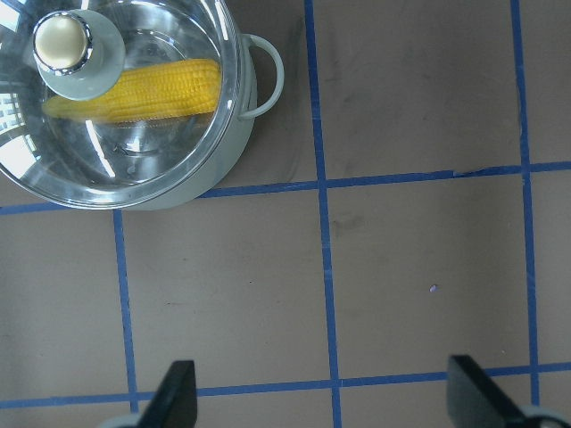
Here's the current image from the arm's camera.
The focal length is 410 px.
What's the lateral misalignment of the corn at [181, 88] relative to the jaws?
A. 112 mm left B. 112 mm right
A
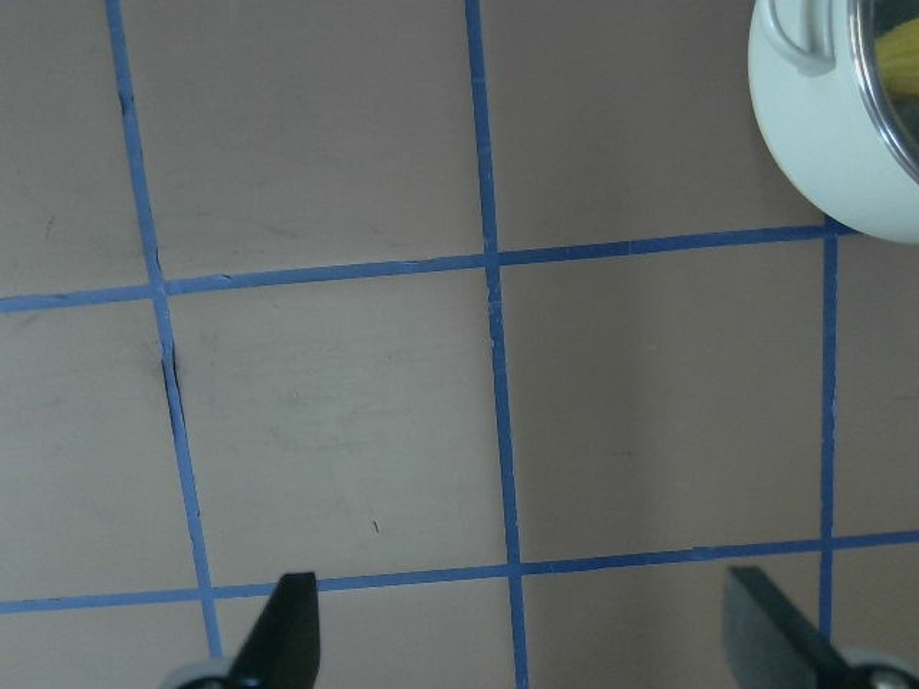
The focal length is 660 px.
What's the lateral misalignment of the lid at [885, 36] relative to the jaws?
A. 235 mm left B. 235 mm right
B
